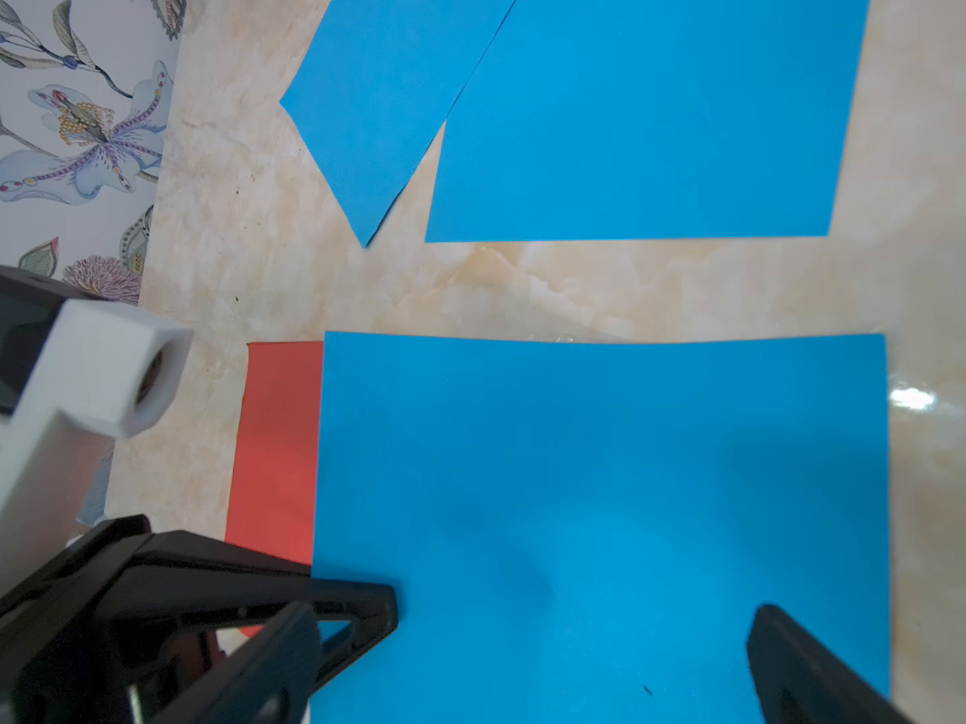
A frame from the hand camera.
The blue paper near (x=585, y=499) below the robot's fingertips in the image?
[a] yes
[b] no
b
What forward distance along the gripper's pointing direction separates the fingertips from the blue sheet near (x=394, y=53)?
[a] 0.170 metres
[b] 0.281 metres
b
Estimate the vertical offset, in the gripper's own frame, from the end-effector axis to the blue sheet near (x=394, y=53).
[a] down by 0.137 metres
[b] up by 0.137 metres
b
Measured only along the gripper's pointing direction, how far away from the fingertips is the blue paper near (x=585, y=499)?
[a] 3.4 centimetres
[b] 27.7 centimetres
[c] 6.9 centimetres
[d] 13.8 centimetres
c
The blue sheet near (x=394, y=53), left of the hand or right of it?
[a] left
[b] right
a
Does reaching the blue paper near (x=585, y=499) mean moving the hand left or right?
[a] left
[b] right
b
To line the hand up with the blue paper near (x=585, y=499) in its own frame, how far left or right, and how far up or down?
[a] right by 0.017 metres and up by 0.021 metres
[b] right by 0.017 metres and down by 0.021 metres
b
